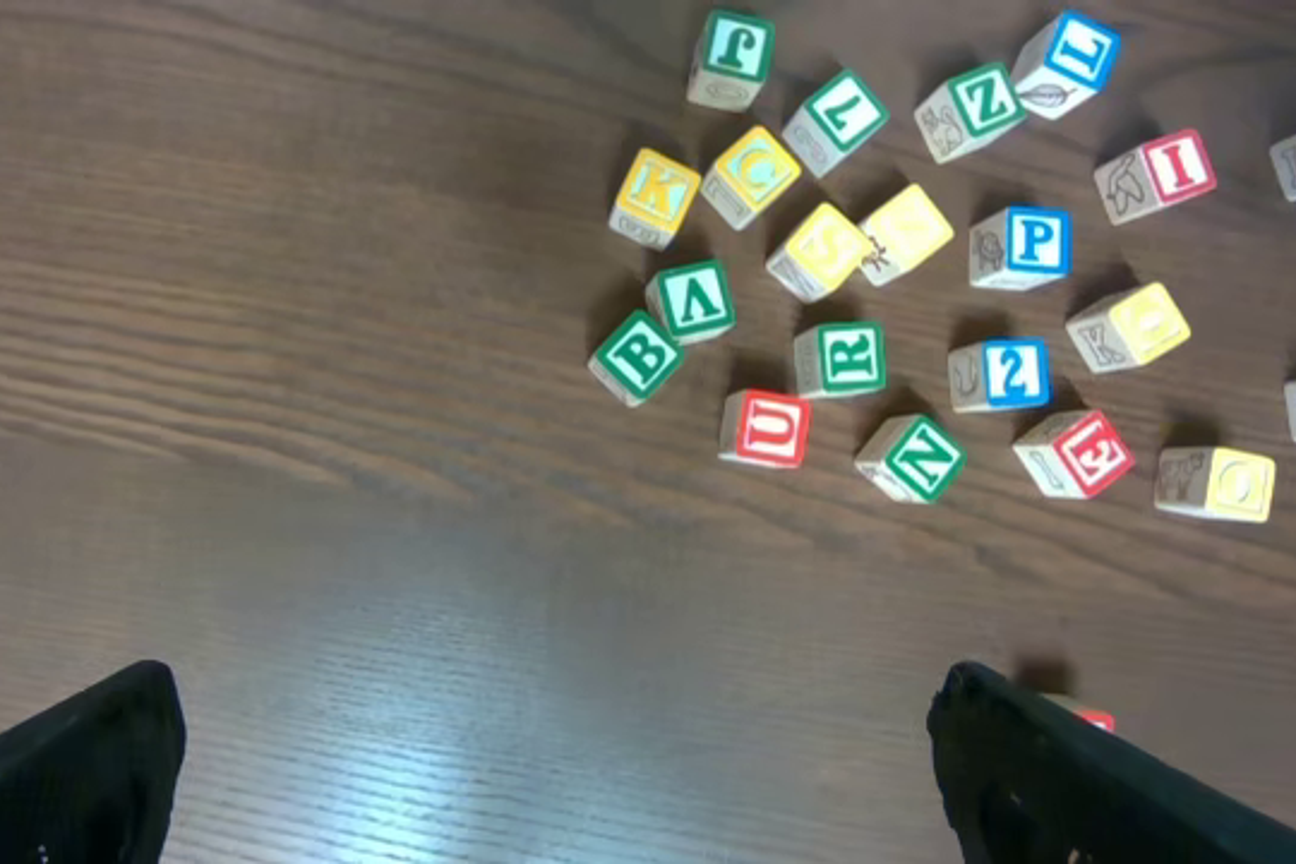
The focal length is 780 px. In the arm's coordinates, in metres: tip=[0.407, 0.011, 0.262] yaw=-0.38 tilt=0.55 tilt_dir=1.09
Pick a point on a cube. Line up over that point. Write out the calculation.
Cube: at (1129, 327)
Spot straight below the gripper: (509, 557)
Error right in the image ≈ 0.280 m
Error up in the image ≈ 0.108 m
Image right, in the arm's axes = (cos(yaw), sin(yaw)) = (cos(-0.38), sin(-0.38)) = (0.929, -0.371)
Image up, in the arm's axes = (-sin(yaw), cos(yaw)) = (0.371, 0.929)
Move = error right · image right + error up · image up = 0.280 · (0.929, -0.371) + 0.108 · (0.371, 0.929) = (0.300, -0.004) m
Goal = tip + move = (0.407, 0.011) + (0.300, -0.004) = (0.707, 0.007) m
Distance to move = √(0.300² + (-0.004)²) = 0.300 m
Lined up before moving (within 0.02 m)? 0.300 ≥ 0.02, so no
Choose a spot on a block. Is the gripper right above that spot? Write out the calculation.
Block: at (1213, 478)
Spot straight below the gripper: (509, 557)
Error right in the image ≈ 0.317 m
Error up in the image ≈ 0.040 m
Image right, in the arm's axes = (cos(yaw), sin(yaw)) = (cos(-0.38), sin(-0.38)) = (0.929, -0.371)
Image up, in the arm's axes = (-sin(yaw), cos(yaw)) = (0.371, 0.929)
Move = error right · image right + error up · image up = 0.317 · (0.929, -0.371) + 0.040 · (0.371, 0.929) = (0.309, -0.080) m
Goal = tip + move = (0.407, 0.011) + (0.309, -0.080) = (0.716, -0.069) m
Distance to move = √(0.309² + (-0.080)²) = 0.319 m
Lined up (within 0.02 m)? 0.319 ≥ 0.02, so no
